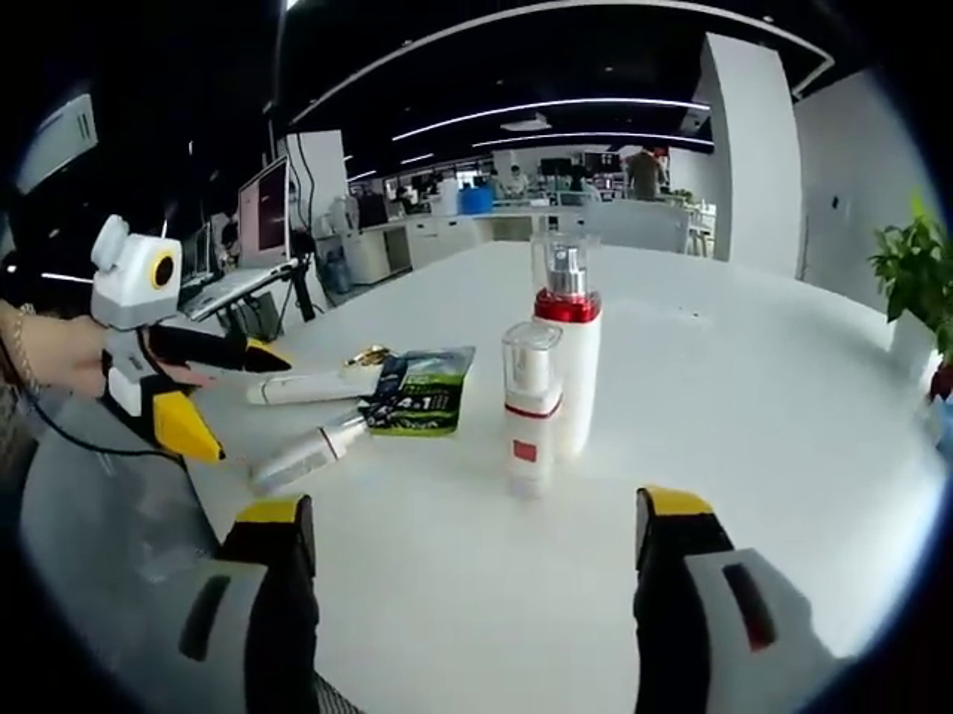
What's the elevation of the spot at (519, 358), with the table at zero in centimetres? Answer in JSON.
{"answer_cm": 11.1}
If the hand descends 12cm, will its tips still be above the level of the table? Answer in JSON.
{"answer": false}
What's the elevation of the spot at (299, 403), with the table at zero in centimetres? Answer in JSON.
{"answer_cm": 0.0}
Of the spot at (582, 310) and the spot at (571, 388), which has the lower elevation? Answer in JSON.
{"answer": "spot at (571, 388)"}
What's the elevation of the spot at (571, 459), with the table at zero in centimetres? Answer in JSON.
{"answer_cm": 0.0}
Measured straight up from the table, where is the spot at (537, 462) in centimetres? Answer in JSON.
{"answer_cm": 4.4}
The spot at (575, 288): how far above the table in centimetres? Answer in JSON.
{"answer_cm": 13.5}
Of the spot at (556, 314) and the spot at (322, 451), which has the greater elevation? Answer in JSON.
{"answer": "spot at (556, 314)"}
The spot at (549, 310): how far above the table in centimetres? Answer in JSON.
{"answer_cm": 12.2}
